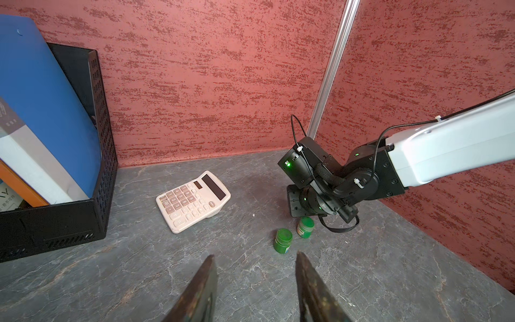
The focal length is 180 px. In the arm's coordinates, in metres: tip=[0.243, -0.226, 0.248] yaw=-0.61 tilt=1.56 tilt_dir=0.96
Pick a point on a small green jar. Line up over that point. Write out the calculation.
Small green jar: at (305, 226)
Where the gripper would land: below the picture
Error right in the picture ≈ 0.157 m
Error up in the picture ≈ 0.240 m
Picture right, in the arm's axes = (cos(yaw), sin(yaw)) = (cos(-0.61), sin(-0.61)) = (0.820, -0.573)
Picture up, in the arm's axes = (-sin(yaw), cos(yaw)) = (0.573, 0.820)
Move = error right * picture right + error up * picture up = 0.157 * (0.820, -0.573) + 0.240 * (0.573, 0.820) = (0.266, 0.107) m
Goal = tip + move = (0.243, -0.226) + (0.266, 0.107) = (0.509, -0.119) m
Distance to move = sqrt(0.266^2 + 0.107^2) = 0.287 m
Lined up before moving (within 0.02 m)? 0.287 >= 0.02, so no
